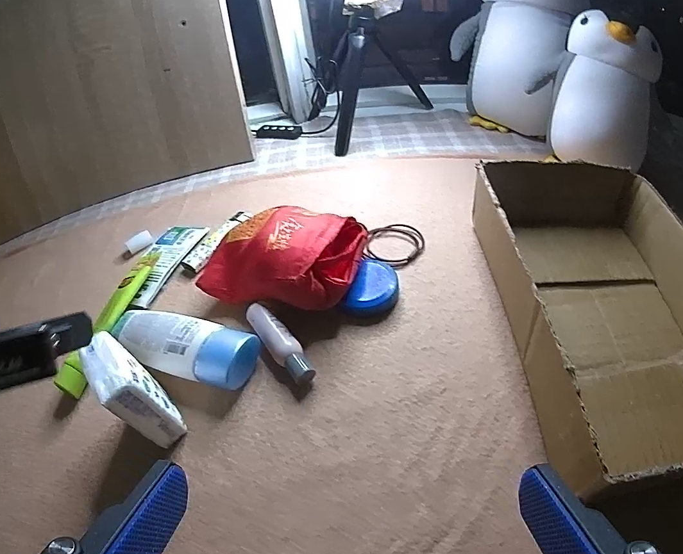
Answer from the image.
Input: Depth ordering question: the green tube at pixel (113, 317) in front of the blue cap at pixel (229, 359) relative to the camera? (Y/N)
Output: N
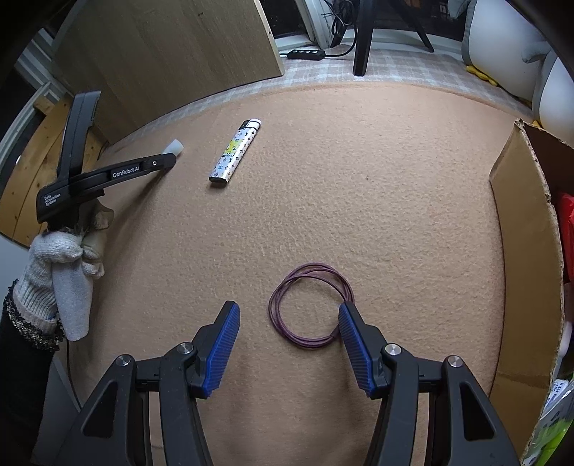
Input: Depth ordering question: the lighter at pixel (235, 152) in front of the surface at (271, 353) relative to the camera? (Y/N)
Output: N
